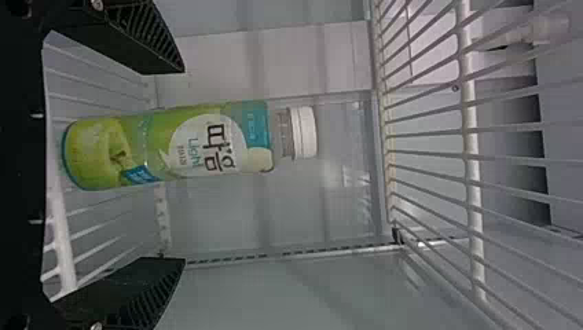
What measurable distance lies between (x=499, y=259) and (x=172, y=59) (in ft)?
1.14

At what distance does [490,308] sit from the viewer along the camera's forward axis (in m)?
0.20

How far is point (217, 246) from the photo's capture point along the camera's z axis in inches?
15.73

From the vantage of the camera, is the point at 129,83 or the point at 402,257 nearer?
the point at 402,257

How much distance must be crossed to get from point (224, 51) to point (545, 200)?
337 millimetres

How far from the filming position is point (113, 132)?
0.679 ft

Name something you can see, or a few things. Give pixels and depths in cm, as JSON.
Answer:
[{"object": "green bottle", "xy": [154, 147], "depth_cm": 20.5}]

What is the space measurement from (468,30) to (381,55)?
167 mm

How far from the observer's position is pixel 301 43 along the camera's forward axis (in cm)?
36.1

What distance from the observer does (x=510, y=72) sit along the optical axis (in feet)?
1.20

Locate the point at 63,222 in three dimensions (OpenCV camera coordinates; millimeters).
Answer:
(-156, 39, 199)

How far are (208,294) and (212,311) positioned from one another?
0.106 ft

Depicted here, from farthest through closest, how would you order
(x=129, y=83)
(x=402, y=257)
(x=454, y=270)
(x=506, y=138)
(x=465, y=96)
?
1. (x=506, y=138)
2. (x=129, y=83)
3. (x=402, y=257)
4. (x=454, y=270)
5. (x=465, y=96)

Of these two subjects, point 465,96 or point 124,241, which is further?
point 124,241

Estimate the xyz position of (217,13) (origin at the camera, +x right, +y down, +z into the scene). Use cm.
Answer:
(-9.7, -18.7, 36.9)

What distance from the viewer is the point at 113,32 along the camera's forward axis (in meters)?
0.13

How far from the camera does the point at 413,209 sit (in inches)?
14.73

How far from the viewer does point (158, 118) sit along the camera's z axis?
212mm
